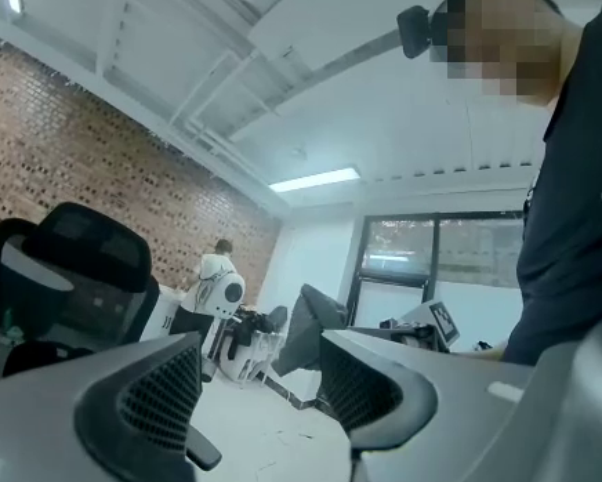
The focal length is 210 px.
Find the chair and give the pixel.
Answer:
(69, 286)

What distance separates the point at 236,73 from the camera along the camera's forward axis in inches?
51.97

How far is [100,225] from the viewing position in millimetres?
399

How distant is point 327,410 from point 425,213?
9.084ft

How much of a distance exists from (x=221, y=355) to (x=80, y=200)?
8.205 ft

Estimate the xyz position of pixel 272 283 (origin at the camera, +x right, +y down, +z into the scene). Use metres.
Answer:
(-0.442, 0.689, 3.284)

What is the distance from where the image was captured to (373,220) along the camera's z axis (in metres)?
3.088

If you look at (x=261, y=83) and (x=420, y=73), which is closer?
(x=420, y=73)

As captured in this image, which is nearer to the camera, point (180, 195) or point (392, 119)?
point (392, 119)

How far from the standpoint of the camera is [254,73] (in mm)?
1562

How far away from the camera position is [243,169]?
268.5cm

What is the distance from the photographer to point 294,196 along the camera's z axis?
3.443 metres

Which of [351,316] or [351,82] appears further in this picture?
[351,316]

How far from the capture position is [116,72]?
4.819ft

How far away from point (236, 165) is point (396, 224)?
7.816 ft

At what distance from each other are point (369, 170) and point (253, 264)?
7.113 ft

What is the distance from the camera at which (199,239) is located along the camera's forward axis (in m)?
2.507

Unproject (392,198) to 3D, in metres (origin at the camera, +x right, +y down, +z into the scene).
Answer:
(1.247, -0.567, 2.755)
